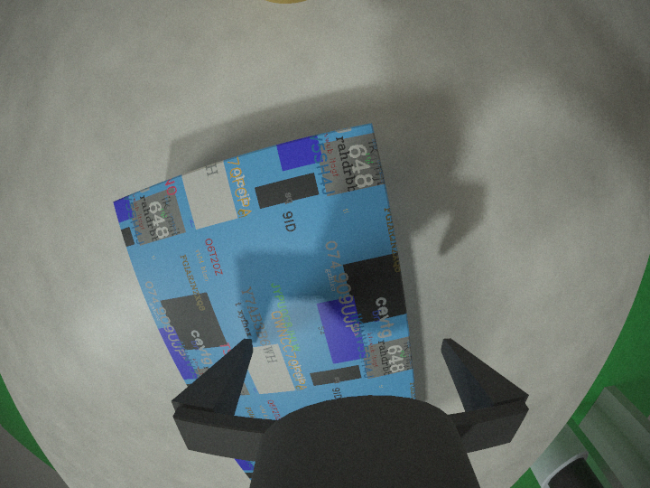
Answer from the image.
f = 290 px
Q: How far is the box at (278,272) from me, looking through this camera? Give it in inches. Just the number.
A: 5.0
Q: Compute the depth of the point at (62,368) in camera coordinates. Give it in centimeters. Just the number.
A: 22.0
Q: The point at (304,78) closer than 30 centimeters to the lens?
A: Yes
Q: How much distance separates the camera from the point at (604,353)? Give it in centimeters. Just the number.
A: 20.2
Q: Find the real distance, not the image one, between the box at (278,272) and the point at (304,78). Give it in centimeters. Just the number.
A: 11.2
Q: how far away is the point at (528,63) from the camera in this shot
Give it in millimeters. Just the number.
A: 142
